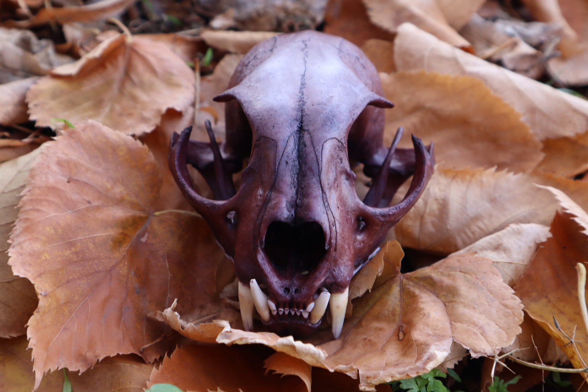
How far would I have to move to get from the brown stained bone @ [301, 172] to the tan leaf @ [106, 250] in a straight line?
6.9 cm.
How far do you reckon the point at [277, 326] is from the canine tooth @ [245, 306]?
1.1 cm.
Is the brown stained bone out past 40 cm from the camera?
No.
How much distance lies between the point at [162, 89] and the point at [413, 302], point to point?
14.3 cm.
